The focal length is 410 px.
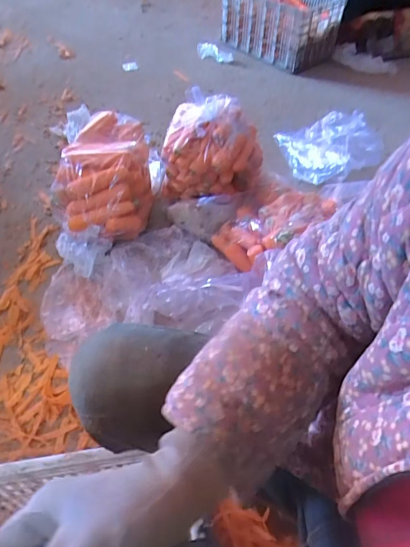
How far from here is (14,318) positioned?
1.055 m

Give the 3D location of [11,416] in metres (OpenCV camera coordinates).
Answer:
(-0.426, 0.314, 0.891)

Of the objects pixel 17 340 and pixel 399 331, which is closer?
pixel 399 331

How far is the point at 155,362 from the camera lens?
438 mm

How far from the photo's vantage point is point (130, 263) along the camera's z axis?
106.9 centimetres

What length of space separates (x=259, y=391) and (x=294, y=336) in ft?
0.177

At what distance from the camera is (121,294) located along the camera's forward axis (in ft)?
3.313

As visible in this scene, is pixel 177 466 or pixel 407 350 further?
pixel 177 466

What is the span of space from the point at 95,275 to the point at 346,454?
963mm

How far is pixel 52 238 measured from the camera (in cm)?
126.5

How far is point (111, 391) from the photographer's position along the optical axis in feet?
1.422

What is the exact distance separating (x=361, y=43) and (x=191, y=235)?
1.490m

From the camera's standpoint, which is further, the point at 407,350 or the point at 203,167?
the point at 203,167

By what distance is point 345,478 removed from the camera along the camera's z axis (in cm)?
26.6

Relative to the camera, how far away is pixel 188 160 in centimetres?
112.6

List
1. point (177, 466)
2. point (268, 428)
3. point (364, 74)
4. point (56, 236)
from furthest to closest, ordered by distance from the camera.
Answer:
point (364, 74) → point (56, 236) → point (268, 428) → point (177, 466)

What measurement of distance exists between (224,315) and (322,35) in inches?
60.07

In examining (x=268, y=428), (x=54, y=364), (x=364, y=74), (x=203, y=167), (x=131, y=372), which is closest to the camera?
(x=268, y=428)

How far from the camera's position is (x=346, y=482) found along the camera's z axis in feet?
0.863

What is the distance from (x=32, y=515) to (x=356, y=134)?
1.464 metres

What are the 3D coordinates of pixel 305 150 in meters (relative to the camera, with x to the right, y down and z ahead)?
(0.358, -0.438, 1.440)

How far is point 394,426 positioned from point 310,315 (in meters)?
0.108

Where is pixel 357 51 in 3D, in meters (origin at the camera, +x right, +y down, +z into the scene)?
(0.748, -1.089, 1.985)
